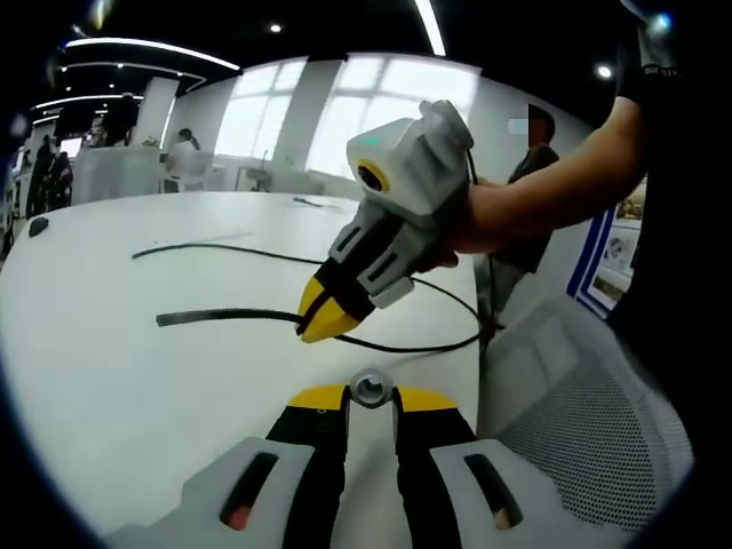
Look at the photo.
Roughly how much farther back than pixel (541, 327) is pixel (359, 120)? Give it in feet. Return JSON.
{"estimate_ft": 7.3}
ok so pixel (524, 129) and pixel (253, 169), which one is further away from the camera in this shot
Return JSON.
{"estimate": "pixel (253, 169)"}
From the camera, how far is pixel (359, 271)? Give it in feet. Return JSON.
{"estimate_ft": 0.7}
Taking 0.7 ft as the threshold, is pixel (477, 371) beyond it from the camera? Return JSON.
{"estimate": true}
Does the gap between the lens and pixel (251, 126) exceed 20 ft? Return JSON.
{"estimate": false}
What's the spatial distance between pixel (541, 327) and pixel (359, 271)? Give it in feet. Return JSON.
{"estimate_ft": 1.0}
